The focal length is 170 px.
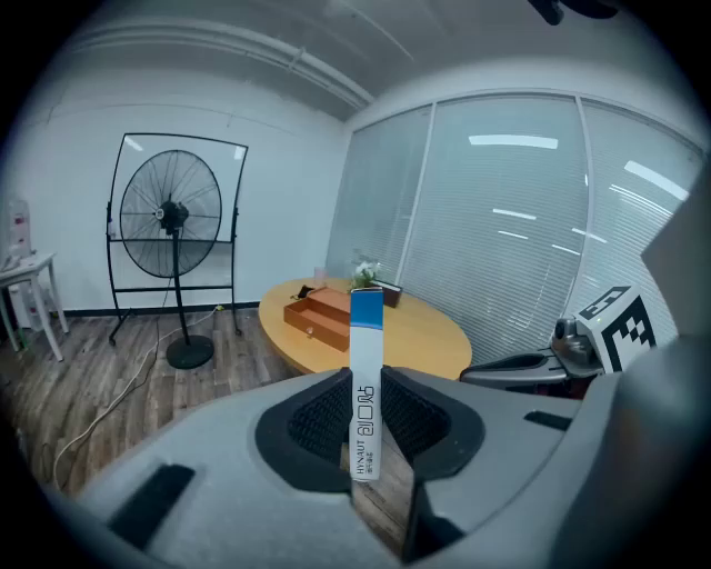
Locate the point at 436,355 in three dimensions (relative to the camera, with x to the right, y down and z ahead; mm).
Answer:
(260, 240, 521)

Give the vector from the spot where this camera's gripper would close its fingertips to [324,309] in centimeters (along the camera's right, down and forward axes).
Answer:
(-13.4, 3.6, 48.7)

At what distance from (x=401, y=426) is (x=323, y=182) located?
2196 mm

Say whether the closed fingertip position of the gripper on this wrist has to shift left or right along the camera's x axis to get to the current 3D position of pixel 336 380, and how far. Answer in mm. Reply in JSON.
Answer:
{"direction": "left", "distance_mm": 21}

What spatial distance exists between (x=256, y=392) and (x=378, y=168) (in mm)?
1816

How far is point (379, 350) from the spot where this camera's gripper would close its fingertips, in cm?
1.7

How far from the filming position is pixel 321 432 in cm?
6.5

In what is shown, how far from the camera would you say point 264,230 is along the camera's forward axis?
1.651 m

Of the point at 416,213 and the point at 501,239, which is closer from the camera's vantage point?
the point at 501,239

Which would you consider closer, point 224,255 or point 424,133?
point 424,133

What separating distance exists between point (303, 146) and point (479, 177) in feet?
5.956

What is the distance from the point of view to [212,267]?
1.385m

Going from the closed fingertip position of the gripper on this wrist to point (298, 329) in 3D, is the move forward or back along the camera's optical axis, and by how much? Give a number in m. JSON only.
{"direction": "forward", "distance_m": 0.393}

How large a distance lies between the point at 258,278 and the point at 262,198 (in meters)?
0.890

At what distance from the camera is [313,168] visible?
1.685 m

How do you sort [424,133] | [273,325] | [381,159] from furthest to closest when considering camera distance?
[381,159] > [424,133] > [273,325]

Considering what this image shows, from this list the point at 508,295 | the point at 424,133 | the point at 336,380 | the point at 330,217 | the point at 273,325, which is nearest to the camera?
the point at 336,380

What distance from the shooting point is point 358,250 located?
1.627 metres

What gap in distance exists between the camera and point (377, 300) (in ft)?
0.341

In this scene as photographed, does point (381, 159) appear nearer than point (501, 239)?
No

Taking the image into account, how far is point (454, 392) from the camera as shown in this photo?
0.205 feet

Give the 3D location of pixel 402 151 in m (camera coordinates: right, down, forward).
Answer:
(0.375, -1.168, 1.220)

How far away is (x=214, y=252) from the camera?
4.466 feet

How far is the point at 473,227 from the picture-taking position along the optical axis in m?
0.876

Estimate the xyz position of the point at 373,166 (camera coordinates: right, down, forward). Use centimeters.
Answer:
(14.0, -118.5, 146.6)

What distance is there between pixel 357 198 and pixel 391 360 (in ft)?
5.364

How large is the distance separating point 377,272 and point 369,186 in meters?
1.060
